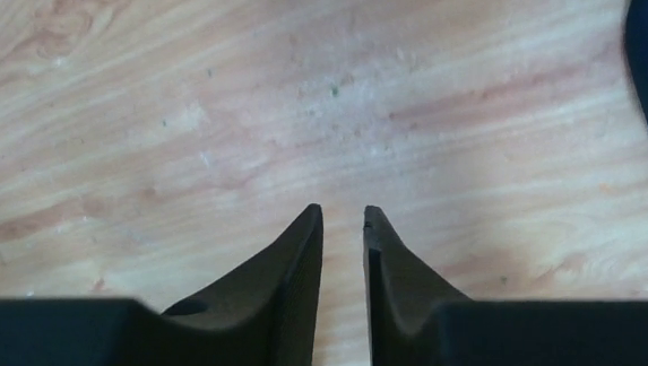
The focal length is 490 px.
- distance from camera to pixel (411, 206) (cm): 25.3
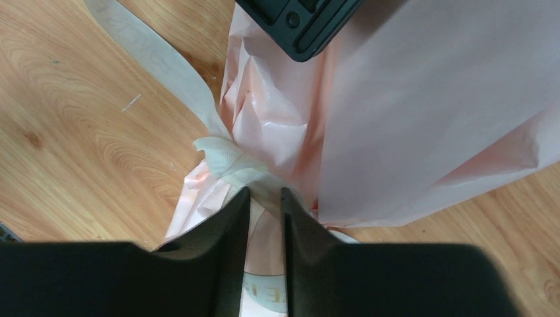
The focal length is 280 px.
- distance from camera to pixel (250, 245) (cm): 14.4
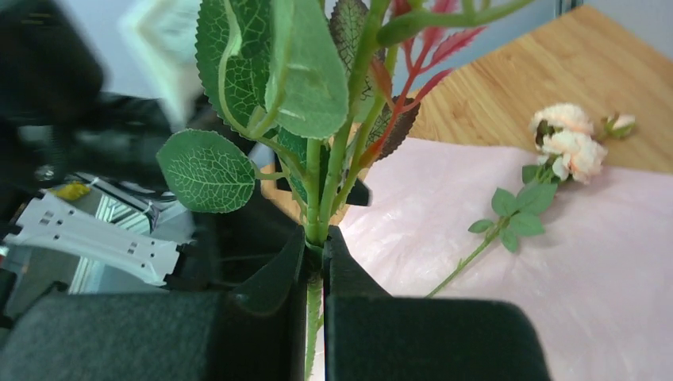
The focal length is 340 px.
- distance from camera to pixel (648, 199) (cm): 40.4
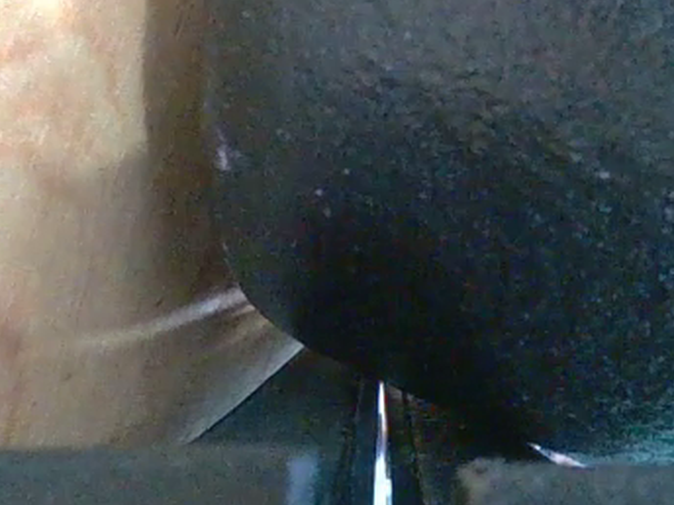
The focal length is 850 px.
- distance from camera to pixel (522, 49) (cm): 6.6
